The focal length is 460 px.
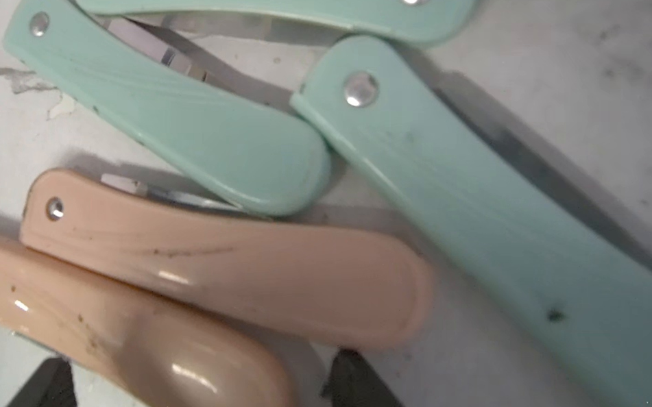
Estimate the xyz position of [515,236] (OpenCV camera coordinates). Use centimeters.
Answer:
(3.1, 0.4, 9.5)

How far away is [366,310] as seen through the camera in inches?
3.93

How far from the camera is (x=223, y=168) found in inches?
4.05

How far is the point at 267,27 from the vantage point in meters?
0.105

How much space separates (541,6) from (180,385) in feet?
0.342

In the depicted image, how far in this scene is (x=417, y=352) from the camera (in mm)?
108

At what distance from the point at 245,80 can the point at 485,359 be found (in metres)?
0.072

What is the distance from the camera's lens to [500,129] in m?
0.102

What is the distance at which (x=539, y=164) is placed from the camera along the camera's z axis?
10.2 centimetres

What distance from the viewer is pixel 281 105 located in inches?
4.26

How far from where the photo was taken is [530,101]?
0.102m

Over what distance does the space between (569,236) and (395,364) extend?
0.040 metres

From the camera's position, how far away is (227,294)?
0.340 ft

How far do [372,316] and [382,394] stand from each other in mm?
13

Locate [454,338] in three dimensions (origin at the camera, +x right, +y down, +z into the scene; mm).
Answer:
(23, 23, 107)

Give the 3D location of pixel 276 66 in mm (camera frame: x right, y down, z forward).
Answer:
(-12, -30, 107)

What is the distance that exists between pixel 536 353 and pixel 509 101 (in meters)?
0.044

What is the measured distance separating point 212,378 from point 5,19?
11.4cm
